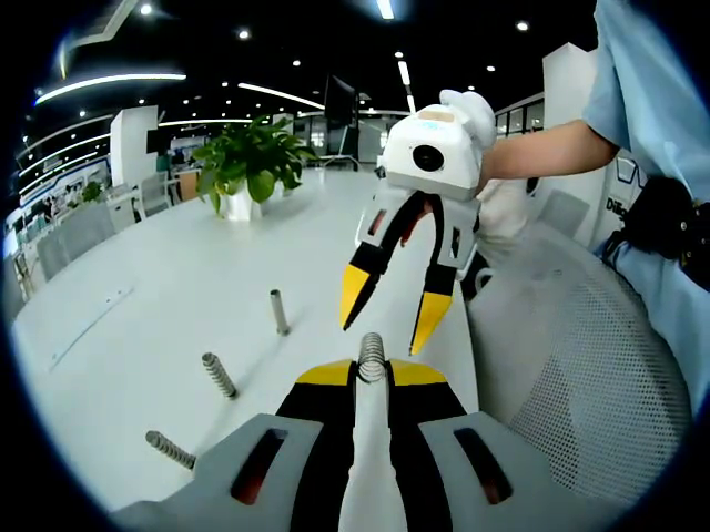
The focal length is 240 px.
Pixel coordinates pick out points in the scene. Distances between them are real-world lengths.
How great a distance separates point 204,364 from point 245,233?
0.449 metres

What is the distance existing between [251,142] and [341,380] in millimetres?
601

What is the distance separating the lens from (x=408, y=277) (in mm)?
383

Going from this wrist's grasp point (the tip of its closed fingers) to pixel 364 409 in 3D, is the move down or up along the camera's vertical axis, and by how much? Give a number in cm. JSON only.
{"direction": "down", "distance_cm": 7.5}

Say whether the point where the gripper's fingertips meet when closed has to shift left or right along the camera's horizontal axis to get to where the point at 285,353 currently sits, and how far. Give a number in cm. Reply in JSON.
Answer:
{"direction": "left", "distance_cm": 9.0}

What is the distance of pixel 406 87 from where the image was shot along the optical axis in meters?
4.332

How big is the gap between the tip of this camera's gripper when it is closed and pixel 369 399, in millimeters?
100

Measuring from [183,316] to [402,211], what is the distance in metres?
0.320

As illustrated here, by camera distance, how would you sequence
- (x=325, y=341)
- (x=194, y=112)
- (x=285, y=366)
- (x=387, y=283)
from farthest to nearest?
(x=194, y=112) > (x=387, y=283) > (x=325, y=341) > (x=285, y=366)

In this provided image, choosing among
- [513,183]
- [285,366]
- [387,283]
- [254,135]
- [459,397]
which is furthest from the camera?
[513,183]

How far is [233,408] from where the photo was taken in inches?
6.20

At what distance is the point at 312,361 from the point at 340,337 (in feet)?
0.154

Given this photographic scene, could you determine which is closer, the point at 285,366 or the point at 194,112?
the point at 285,366

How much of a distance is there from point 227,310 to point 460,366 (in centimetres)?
30.1

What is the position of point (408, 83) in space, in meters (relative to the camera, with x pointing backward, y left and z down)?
(-4.148, -0.975, -3.926)

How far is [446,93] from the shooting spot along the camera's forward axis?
0.148 metres

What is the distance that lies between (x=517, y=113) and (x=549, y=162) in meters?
4.943

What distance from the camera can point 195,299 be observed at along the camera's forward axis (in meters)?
0.290

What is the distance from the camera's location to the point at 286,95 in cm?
461.6

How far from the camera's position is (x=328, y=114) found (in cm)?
148.5

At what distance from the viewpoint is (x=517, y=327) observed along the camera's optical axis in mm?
210

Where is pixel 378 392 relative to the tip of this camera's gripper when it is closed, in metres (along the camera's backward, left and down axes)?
(-0.078, -0.009, 0.067)

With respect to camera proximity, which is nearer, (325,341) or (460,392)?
(460,392)

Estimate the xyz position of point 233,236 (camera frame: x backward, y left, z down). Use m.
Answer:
(-0.512, 0.324, -0.054)

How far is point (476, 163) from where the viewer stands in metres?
0.147

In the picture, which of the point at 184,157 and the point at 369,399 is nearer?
the point at 369,399

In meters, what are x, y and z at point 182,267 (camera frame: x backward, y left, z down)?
(-0.369, 0.368, 0.019)
